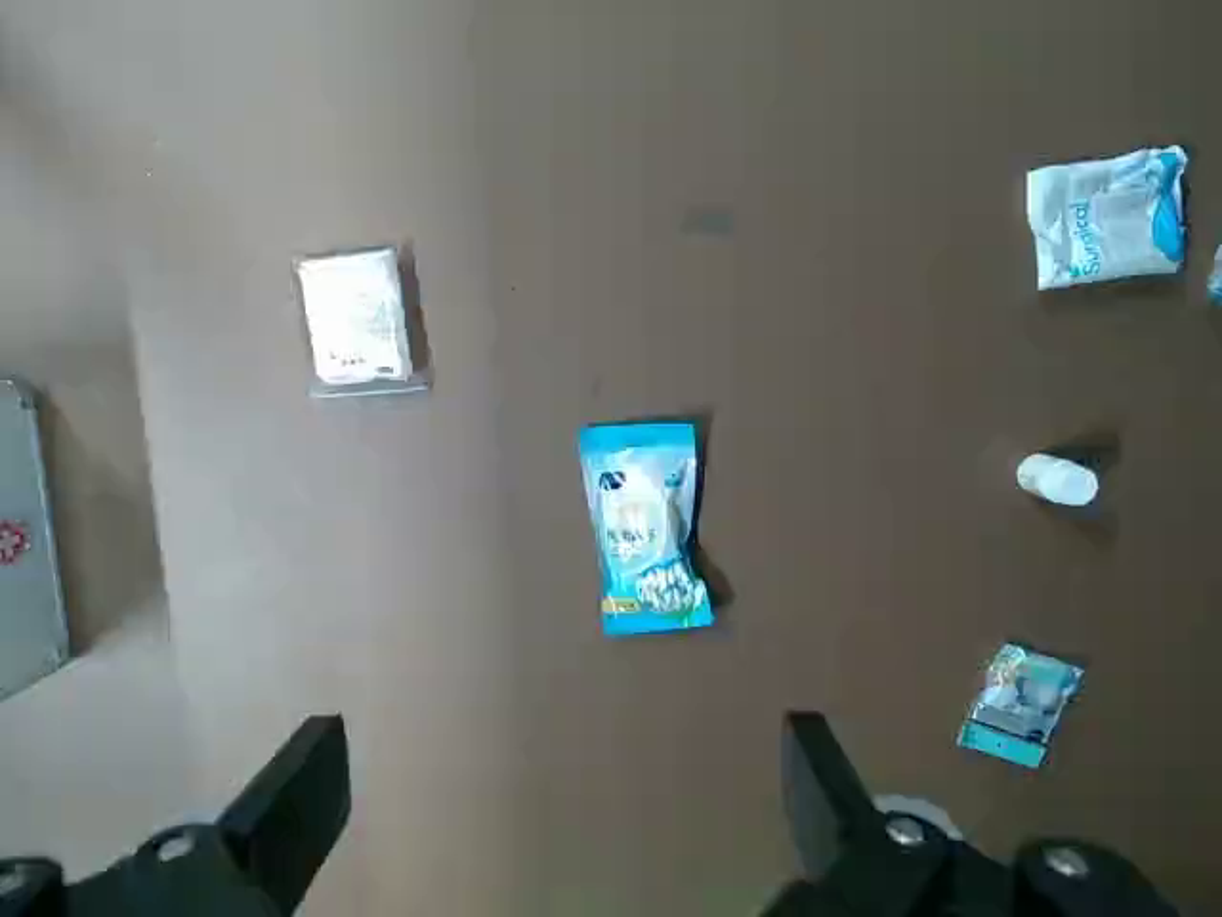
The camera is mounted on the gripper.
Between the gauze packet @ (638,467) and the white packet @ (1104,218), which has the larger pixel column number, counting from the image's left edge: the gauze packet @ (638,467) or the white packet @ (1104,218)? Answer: the white packet
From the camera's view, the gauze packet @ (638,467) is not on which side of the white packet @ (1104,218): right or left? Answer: right
